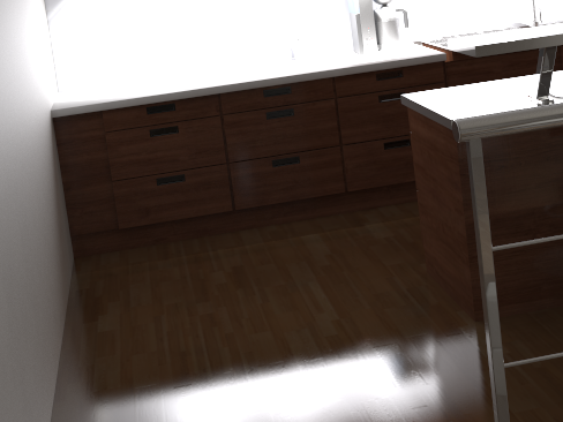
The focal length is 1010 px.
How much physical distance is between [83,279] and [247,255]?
2.63ft

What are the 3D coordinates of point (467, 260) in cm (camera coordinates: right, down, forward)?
(70, 18, 388)

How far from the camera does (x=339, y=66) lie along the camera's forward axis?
17.7 ft

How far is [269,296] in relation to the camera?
4477 mm

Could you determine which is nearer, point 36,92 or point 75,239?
point 36,92

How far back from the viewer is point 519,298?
3.94 meters

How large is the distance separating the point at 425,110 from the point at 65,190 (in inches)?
83.7

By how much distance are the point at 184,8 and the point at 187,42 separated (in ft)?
0.64

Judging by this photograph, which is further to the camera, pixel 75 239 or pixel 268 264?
pixel 75 239

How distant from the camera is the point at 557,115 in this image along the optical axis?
95.5 inches

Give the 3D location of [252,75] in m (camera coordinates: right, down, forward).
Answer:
(-0.16, -0.73, 5.46)

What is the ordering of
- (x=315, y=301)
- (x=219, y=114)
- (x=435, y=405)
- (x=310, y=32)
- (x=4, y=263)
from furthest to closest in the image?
(x=310, y=32) > (x=219, y=114) > (x=315, y=301) > (x=435, y=405) > (x=4, y=263)

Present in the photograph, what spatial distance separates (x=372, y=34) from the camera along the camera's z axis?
5724mm

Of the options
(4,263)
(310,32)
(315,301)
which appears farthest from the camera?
(310,32)

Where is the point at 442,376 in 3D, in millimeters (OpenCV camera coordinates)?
(544, 549, 3540)

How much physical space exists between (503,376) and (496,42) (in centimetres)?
139

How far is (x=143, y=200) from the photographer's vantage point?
534 cm

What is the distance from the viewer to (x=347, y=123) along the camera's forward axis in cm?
541

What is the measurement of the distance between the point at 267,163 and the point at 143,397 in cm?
197

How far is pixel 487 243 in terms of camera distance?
2488mm

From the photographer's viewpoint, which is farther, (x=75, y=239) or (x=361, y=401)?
(x=75, y=239)

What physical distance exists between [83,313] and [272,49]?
196 centimetres

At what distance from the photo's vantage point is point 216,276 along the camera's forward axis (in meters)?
4.83
